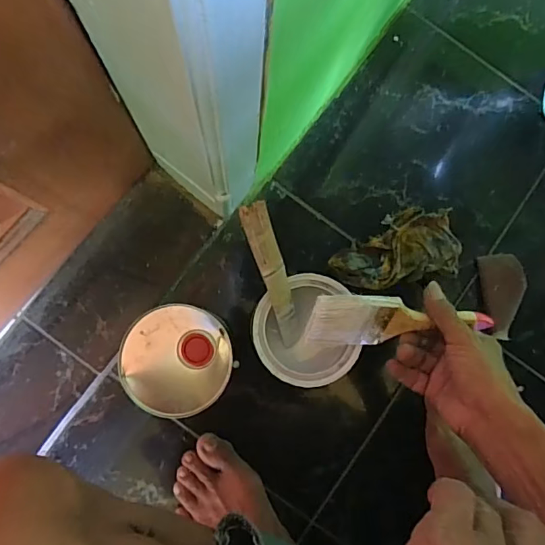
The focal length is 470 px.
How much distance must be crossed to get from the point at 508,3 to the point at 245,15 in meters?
0.577

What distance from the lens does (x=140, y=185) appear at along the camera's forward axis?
554mm

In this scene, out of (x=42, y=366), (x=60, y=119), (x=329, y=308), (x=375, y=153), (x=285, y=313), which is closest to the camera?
(x=60, y=119)

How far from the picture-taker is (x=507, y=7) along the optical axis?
25.09 inches

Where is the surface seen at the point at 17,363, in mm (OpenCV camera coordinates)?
(-286, 102, 528)

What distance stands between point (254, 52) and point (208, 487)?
1.460ft

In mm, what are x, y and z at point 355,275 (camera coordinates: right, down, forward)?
(99, 4, 564)

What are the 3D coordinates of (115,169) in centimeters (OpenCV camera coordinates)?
(-16.4, -10.7, 49.1)

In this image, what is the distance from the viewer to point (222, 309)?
1.861ft

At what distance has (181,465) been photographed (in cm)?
53.6

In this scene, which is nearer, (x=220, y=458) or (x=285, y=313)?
(x=285, y=313)

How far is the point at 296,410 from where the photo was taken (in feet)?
1.868

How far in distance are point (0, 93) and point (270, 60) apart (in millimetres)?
167

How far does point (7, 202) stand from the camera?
0.387 metres

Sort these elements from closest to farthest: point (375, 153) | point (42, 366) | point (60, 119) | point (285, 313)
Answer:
point (60, 119), point (285, 313), point (42, 366), point (375, 153)

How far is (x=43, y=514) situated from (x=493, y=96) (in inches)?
26.26

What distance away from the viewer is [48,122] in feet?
1.110

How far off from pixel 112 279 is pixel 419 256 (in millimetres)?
360

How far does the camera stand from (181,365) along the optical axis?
1.385 feet

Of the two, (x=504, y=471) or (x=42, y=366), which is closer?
(x=504, y=471)

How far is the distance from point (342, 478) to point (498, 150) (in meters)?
0.457

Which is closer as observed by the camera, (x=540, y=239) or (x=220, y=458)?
(x=220, y=458)

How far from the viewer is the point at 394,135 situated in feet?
1.968
